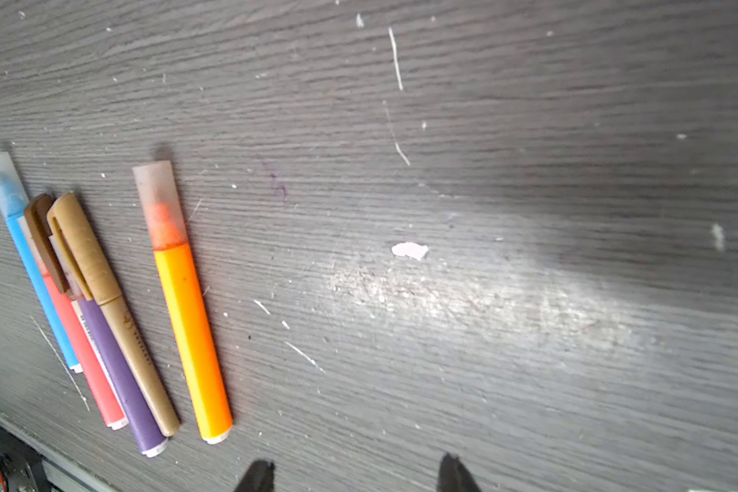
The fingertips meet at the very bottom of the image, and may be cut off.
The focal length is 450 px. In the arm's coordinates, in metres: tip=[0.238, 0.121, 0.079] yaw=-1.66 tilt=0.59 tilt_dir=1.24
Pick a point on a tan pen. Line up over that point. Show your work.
Tan pen: at (70, 227)
Spot straight below the gripper: (468, 326)
Offset right in the image ≈ -0.209 m
Offset up in the image ≈ -0.001 m
Image right, in the arm's axes = (cos(yaw), sin(yaw)) = (cos(-1.66), sin(-1.66)) = (-0.089, -0.996)
Image up, in the arm's axes = (-sin(yaw), cos(yaw)) = (0.996, -0.089)
Move = offset right * image right + offset up * image up = -0.209 * (-0.089, -0.996) + (-0.001) * (0.996, -0.089) = (0.018, 0.208) m
Goal = tip + move = (0.238, 0.121) + (0.018, 0.208) = (0.256, 0.329) m
Length of the move = sqrt(0.018^2 + 0.208^2) = 0.209 m
Already lined up (within 0.02 m)? 0.209 >= 0.02, so no
